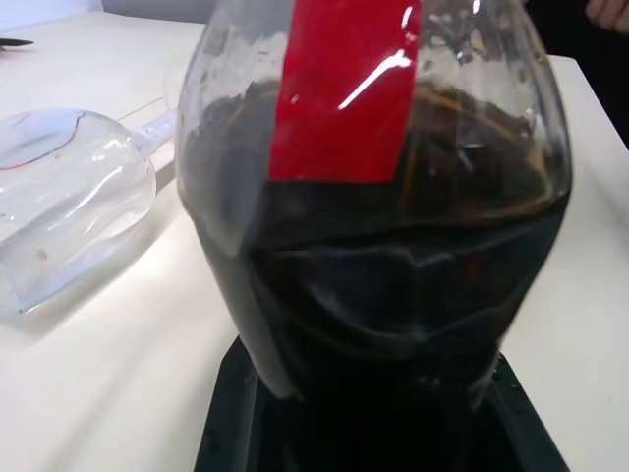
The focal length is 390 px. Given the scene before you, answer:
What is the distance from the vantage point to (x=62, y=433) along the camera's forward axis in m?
0.121

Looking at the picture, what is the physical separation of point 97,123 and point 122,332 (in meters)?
0.098

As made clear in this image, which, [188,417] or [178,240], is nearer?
[188,417]

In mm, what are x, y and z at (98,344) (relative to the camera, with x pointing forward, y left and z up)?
(147, 82, -41)

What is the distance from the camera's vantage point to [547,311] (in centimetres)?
16.3

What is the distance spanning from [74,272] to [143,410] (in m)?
0.075

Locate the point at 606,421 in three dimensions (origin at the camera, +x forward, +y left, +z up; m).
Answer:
(0.128, -0.098, -0.061)

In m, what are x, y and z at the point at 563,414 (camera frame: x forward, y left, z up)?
(0.129, -0.084, -0.059)

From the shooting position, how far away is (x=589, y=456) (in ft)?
0.390

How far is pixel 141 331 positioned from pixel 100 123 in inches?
3.93

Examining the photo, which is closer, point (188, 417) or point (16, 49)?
point (188, 417)

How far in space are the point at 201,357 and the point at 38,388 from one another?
55 mm

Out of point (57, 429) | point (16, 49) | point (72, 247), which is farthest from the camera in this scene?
point (16, 49)

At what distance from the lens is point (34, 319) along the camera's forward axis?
0.156 meters

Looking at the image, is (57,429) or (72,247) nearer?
(57,429)

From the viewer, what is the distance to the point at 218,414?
62mm

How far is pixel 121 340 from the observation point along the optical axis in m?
0.149

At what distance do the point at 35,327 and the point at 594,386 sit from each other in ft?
0.693

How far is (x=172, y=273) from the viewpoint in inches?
7.03

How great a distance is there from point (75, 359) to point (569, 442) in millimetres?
171

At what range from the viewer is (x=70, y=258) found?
168mm

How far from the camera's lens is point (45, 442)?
11.9cm

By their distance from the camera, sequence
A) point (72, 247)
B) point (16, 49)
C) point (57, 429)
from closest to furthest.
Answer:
1. point (57, 429)
2. point (72, 247)
3. point (16, 49)
